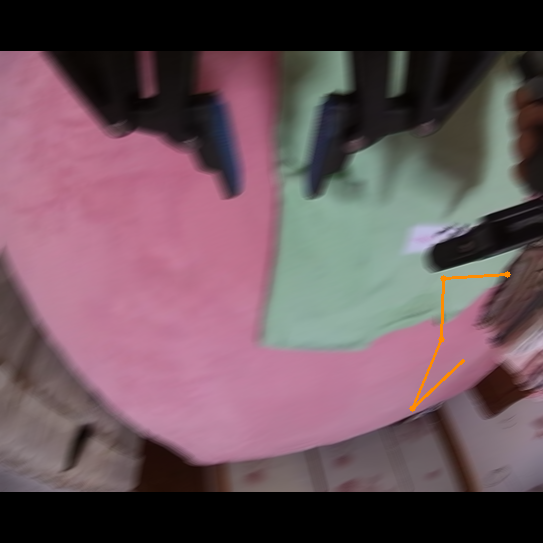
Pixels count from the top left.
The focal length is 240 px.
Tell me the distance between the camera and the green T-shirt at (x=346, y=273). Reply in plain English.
The estimated depth of the green T-shirt at (x=346, y=273) from the camera is 24 cm.
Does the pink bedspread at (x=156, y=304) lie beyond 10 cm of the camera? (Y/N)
Y
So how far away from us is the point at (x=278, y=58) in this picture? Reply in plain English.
As far as I can tell, the point at (x=278, y=58) is 12 cm from the camera.
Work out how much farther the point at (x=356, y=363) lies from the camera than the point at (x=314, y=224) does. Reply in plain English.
Depth-wise, the point at (x=356, y=363) exceeds the point at (x=314, y=224) by 19 cm.
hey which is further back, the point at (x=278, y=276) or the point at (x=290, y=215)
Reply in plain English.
Between the point at (x=278, y=276) and the point at (x=290, y=215), the more distant from the lens is the point at (x=278, y=276).
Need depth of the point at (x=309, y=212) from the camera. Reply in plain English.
The distance between the camera and the point at (x=309, y=212) comes out to 19 cm.
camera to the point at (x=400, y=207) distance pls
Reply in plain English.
In this image, the depth of the point at (x=400, y=207) is roughly 21 cm.
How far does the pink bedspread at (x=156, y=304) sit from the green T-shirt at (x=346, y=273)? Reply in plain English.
The straight-line distance between the green T-shirt at (x=346, y=273) and the pink bedspread at (x=156, y=304) is 20 cm.
